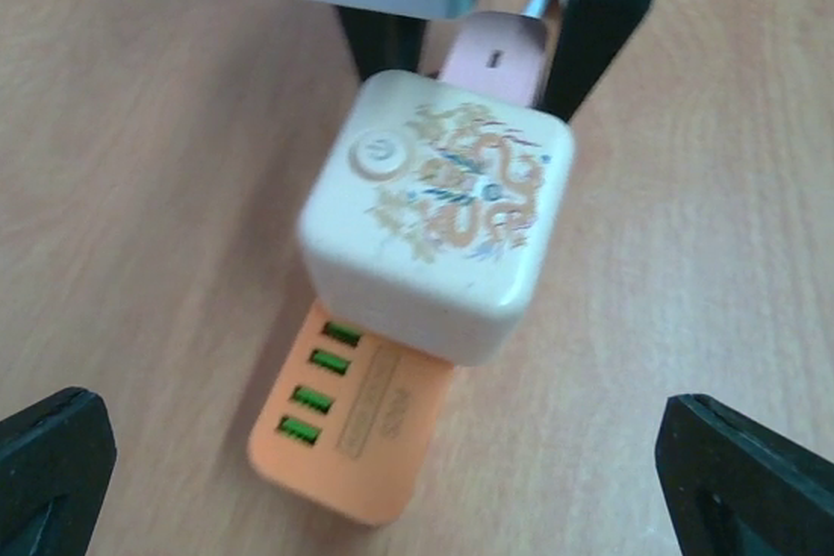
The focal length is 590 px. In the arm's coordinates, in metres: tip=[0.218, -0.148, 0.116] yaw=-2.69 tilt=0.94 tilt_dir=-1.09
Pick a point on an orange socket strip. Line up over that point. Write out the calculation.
Orange socket strip: at (345, 424)
Going straight down, the gripper lands at: (397, 471)
Offset right in the picture ≈ -0.015 m
Offset up in the picture ≈ 0.012 m
Picture right, in the arm's axes = (cos(yaw), sin(yaw)) = (cos(-2.69), sin(-2.69)) = (-0.900, -0.436)
Picture up, in the arm's axes = (-sin(yaw), cos(yaw)) = (0.436, -0.900)
Move = offset right × picture right + offset up × picture up = -0.015 × (-0.900, -0.436) + 0.012 × (0.436, -0.900) = (0.019, -0.004) m
Target = tip + move = (0.218, -0.148) + (0.019, -0.004) = (0.237, -0.152) m
Distance to move = √(0.019² + (-0.004)²) = 0.019 m
Lined up before the move (within 0.02 m)? 0.019 < 0.02, so yes
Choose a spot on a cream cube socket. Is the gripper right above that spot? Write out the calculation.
Cream cube socket: at (433, 206)
Going straight down, the gripper lands at: (397, 471)
Offset right in the picture ≈ 0.010 m
Offset up in the picture ≈ 0.050 m
Picture right, in the arm's axes = (cos(yaw), sin(yaw)) = (cos(-2.69), sin(-2.69)) = (-0.900, -0.436)
Picture up, in the arm's axes = (-sin(yaw), cos(yaw)) = (0.436, -0.900)
Move = offset right × picture right + offset up × picture up = 0.010 × (-0.900, -0.436) + 0.050 × (0.436, -0.900) = (0.013, -0.049) m
Target = tip + move = (0.218, -0.148) + (0.013, -0.049) = (0.231, -0.197) m
Distance to move = √(0.013² + (-0.049)²) = 0.051 m
Lined up (within 0.02 m)? 0.051 ≥ 0.02, so no
